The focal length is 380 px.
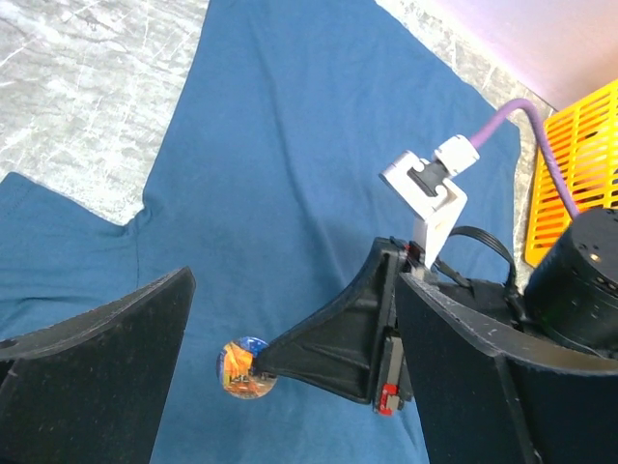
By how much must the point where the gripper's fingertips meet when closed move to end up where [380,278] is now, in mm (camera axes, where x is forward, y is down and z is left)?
(82, 9, -51)

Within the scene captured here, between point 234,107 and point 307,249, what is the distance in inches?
6.24

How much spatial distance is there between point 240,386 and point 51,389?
8.05 inches

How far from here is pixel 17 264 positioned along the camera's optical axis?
27.5 cm

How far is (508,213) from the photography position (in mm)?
545

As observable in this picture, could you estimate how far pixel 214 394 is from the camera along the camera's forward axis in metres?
0.320

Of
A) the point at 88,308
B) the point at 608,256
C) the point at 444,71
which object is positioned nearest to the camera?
the point at 608,256

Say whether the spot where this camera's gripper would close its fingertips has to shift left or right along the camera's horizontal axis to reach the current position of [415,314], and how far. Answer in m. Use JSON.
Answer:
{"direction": "right", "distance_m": 0.041}

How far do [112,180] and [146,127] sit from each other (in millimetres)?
57

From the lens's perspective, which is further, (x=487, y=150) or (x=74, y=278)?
(x=487, y=150)

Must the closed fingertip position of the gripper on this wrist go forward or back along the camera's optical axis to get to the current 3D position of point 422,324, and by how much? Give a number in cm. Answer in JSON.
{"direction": "back", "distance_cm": 3.3}

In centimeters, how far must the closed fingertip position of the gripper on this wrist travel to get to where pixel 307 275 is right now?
23.0

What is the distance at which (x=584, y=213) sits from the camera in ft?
0.616

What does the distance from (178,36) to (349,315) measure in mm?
311

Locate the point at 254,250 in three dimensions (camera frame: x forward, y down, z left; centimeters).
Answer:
(36.0, 1.5, 5.1)

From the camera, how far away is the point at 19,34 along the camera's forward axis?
30.1 cm

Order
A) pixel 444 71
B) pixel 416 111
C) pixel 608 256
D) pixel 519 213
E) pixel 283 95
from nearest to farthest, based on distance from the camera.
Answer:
pixel 608 256 < pixel 283 95 < pixel 416 111 < pixel 444 71 < pixel 519 213

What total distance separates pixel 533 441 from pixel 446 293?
17.5 centimetres

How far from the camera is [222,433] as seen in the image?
0.318 metres

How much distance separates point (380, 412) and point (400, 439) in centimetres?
20.2

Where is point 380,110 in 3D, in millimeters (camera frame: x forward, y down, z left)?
(456, -149, -88)

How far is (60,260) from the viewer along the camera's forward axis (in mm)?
288

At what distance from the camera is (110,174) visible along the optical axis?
0.315 m

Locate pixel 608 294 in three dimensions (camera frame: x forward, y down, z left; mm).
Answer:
(168, 27, -135)

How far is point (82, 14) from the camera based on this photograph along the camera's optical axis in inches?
12.80

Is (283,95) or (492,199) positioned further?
(492,199)

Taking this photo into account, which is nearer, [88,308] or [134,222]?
[88,308]
